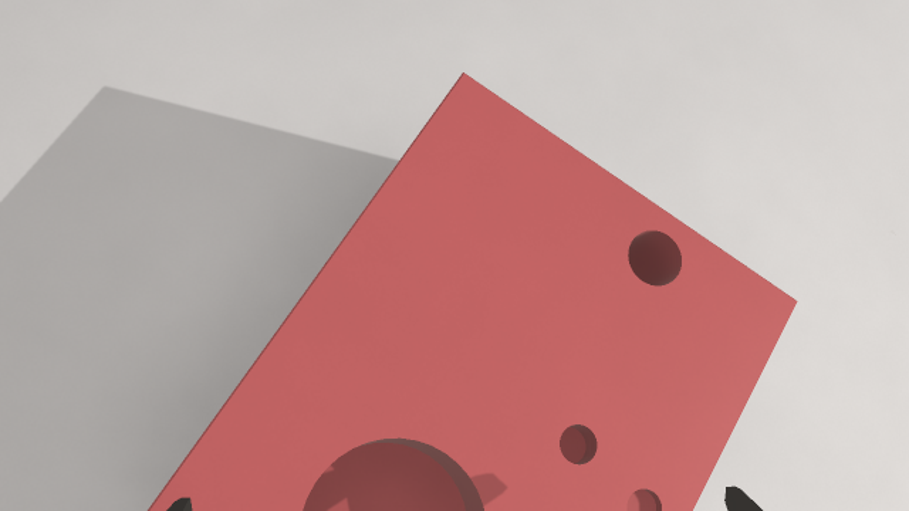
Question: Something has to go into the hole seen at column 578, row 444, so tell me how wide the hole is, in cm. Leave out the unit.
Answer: 1

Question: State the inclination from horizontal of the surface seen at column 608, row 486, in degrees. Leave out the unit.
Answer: 0

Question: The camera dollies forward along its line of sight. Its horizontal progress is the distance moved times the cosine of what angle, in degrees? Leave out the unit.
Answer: 71

